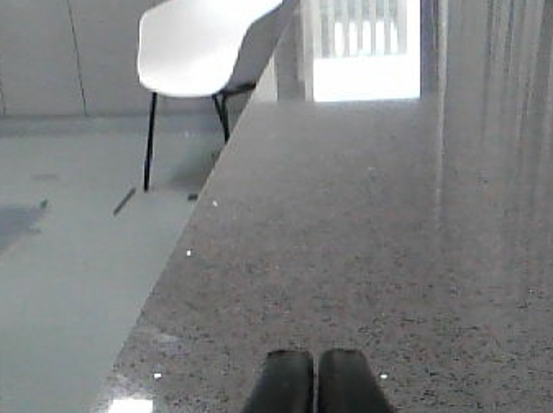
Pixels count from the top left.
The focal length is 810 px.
real distance pixel (x=315, y=277) to pixel (x=251, y=412):
0.574 m.
real distance pixel (x=7, y=390) to pixel (x=420, y=289):
1.649 m.
real distance pixel (x=23, y=390) to pixel (x=491, y=125):
1.451 m.
pixel (x=7, y=390) depth:
2.041 m.
distance from camera to pixel (x=315, y=277):
0.667 m.
pixel (x=248, y=379) z-depth:
0.534 m.
